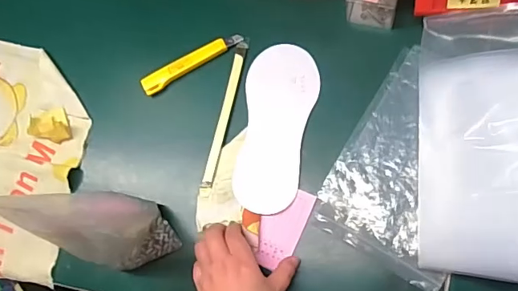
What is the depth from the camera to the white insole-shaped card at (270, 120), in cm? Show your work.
Edge pixels: (292, 44), (254, 213)
True span parallel to the image plane ≈ 20.2 cm
Apparent span = √((292 − 254)² + (213 − 44)²) = 173 px
Focal length ≈ 450 px
Depth = focal length × true span ÷ apparent span = 450 × 20.2 ÷ 173 = 52.5 cm
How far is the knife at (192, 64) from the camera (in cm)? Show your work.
Edge pixels: (142, 90), (239, 34)
True span parallel to the image plane ≈ 13.5 cm
Apparent span = √((239 − 142)² + (90 − 34)²) = 112 px
Depth = focal length × true span ÷ apparent span = 450 × 13.5 ÷ 112 = 54.2 cm
